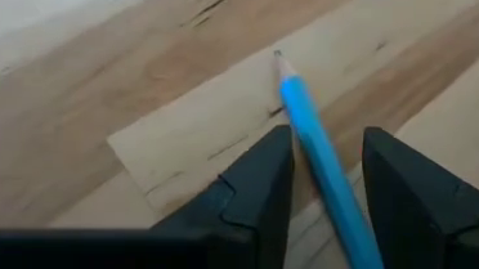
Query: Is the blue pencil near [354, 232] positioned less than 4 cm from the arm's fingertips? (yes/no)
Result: yes
